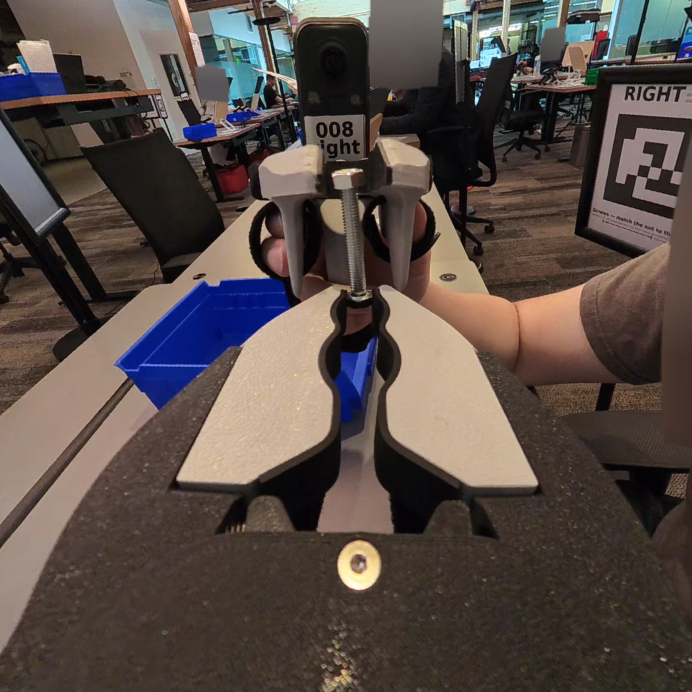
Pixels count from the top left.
(1) Using depth, how far is pixel (367, 366) from pixel (150, 234)?
(A) 39.9 centimetres (B) 117.9 centimetres (C) 68.6 centimetres
Solution: (B) 117.9 centimetres
(2) Is the gap between the camera and pixel (367, 366) smaller than 90 centimetres?
(A) No (B) Yes
Solution: (B) Yes
(3) distance from camera to pixel (268, 496)?
(A) 15.9 centimetres (B) 10.1 centimetres (C) 6.5 centimetres (D) 4.1 centimetres
Solution: (C) 6.5 centimetres
(4) What's the camera's distance to pixel (150, 234)?
(A) 46.7 centimetres (B) 129.5 centimetres (C) 77.7 centimetres
Solution: (B) 129.5 centimetres
(5) What is the distance between the camera and pixel (632, 502)?
(A) 26.6 centimetres (B) 80.4 centimetres (C) 46.2 centimetres (D) 139.7 centimetres
Solution: (C) 46.2 centimetres
(6) Pixel (644, 234) closer than pixel (555, 387)?
(A) Yes (B) No
Solution: (A) Yes
(7) Distance between pixel (495, 436) and pixel (644, 234) please
(A) 121.3 centimetres (B) 48.7 centimetres (C) 76.9 centimetres
Solution: (C) 76.9 centimetres
